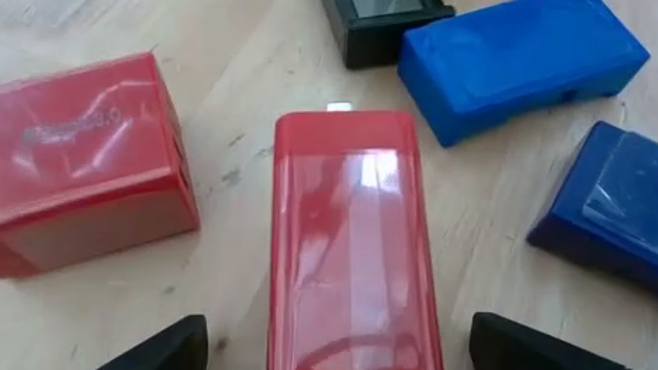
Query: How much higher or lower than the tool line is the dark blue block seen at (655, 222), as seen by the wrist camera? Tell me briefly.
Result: Target offset 2.5 cm up.
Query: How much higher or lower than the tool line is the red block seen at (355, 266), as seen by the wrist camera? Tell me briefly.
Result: Target offset 2.6 cm up.
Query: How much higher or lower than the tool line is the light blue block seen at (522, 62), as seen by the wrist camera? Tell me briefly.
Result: Target offset 6.2 cm up.
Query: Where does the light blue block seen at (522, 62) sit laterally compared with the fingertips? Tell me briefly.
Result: Estimate: 5.6 cm to the right.
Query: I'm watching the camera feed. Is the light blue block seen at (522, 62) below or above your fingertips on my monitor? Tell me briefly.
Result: The light blue block seen at (522, 62) appears above the fingertips in the photo.
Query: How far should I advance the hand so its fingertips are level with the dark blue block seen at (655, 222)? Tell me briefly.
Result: Around 0.6 cm forward.
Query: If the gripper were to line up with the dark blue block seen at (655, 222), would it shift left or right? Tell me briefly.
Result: Easy: right.
